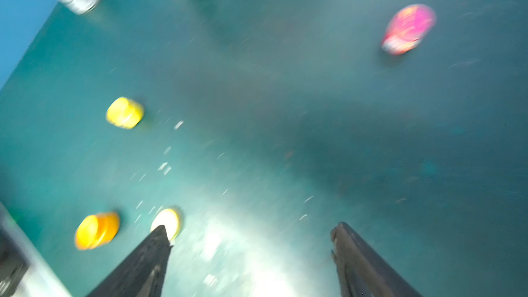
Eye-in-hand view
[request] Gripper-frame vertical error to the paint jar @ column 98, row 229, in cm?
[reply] down: 14.2 centimetres
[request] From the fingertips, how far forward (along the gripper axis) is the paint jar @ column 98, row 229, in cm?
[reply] 11.2 centimetres
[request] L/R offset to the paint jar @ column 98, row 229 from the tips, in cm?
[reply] left: 19.5 centimetres
